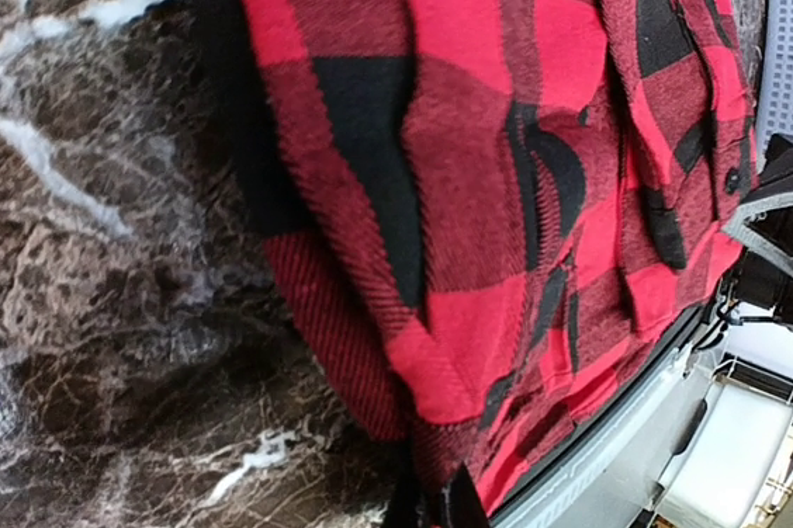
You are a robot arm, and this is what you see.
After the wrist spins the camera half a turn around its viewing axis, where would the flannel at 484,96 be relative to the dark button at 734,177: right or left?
right
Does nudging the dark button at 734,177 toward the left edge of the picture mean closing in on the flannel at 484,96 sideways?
yes
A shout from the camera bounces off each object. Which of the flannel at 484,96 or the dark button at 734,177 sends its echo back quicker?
the flannel
